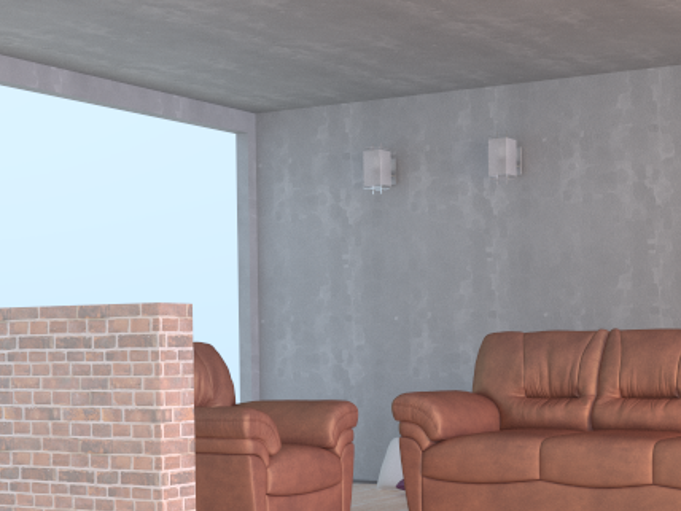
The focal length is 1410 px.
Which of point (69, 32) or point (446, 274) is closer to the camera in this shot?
point (69, 32)

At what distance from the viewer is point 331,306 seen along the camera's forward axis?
9306 mm

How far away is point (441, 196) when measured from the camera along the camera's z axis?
29.2 ft

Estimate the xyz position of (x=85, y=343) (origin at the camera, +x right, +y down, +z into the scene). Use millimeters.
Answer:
(-992, 344, 5549)

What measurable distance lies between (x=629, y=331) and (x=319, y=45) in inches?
87.1

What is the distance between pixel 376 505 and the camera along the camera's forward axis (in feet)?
25.5

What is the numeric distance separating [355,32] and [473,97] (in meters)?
1.71

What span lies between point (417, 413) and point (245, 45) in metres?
2.17

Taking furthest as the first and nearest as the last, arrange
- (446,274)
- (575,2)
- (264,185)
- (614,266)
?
(264,185) → (446,274) → (614,266) → (575,2)

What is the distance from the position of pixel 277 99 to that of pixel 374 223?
3.28ft

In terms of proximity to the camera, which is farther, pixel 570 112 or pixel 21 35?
pixel 570 112

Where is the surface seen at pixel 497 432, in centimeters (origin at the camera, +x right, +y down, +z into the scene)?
(77, 87, 689)

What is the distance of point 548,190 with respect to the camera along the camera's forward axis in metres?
8.50

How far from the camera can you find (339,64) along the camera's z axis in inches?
318

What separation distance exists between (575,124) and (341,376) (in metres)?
2.24

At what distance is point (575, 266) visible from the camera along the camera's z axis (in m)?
8.38

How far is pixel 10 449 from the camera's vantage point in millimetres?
5743

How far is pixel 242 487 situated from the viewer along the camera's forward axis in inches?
242

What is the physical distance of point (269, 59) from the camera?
7942 mm

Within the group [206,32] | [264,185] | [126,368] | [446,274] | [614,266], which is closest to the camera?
[126,368]

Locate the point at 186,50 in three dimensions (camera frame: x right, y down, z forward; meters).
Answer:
(-0.81, -1.08, 7.69)

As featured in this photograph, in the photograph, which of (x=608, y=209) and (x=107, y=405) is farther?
(x=608, y=209)

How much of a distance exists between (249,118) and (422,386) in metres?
2.20
